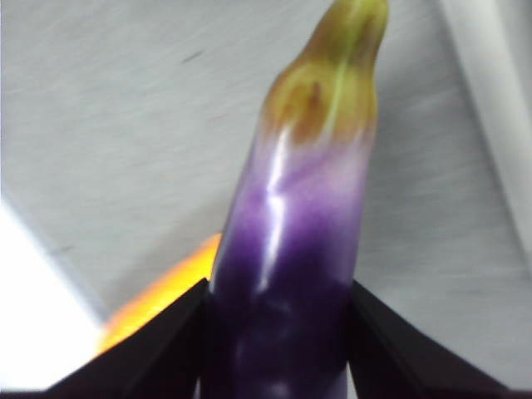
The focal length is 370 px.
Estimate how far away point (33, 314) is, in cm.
26.7
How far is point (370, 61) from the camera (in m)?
0.10
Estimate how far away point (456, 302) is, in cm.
34.4
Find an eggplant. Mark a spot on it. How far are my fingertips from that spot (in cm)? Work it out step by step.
Where the fingertips would meet: pixel (275, 288), depth ~ 12.3 cm
Eggplant: pixel (281, 280), depth ~ 8.5 cm
Ahead = object depth - fingertip depth = 8.5 - 12.3 = -3.8 cm
Right of the fingertips ~ 0.1 cm
Down from the fingertips ~ -1.1 cm
Total distance = sqrt(ahead**2 + right**2 + down**2) = sqrt((-3.8)**2 + 0.1**2 + (-1.1)**2) = 4.0 cm
